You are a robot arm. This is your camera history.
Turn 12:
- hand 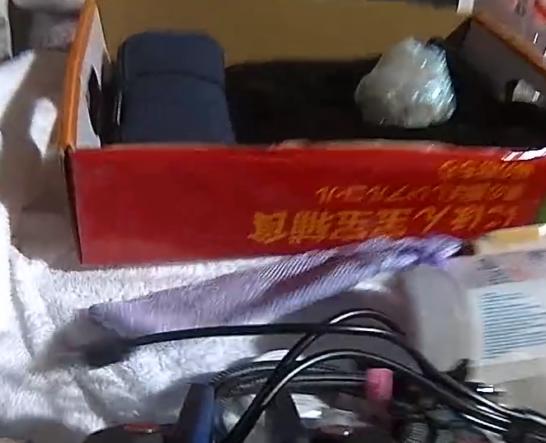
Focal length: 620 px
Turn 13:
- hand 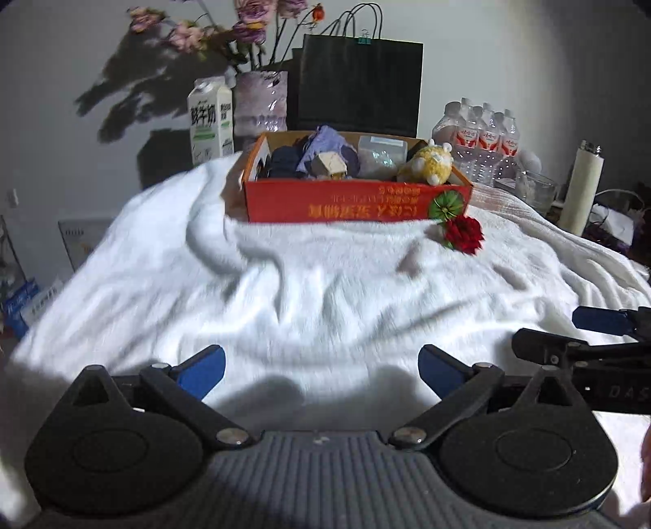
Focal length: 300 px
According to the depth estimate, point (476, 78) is 568 mm from the camera.
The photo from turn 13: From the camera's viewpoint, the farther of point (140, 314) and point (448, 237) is point (448, 237).
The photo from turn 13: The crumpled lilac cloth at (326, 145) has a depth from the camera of 497 mm.
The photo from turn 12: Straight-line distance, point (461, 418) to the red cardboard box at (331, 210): 130 mm.
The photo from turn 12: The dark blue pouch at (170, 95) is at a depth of 363 mm.
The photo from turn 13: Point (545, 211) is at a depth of 441 mm.
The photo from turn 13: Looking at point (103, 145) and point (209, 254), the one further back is point (103, 145).
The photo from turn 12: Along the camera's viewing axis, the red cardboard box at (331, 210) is 302 mm out.
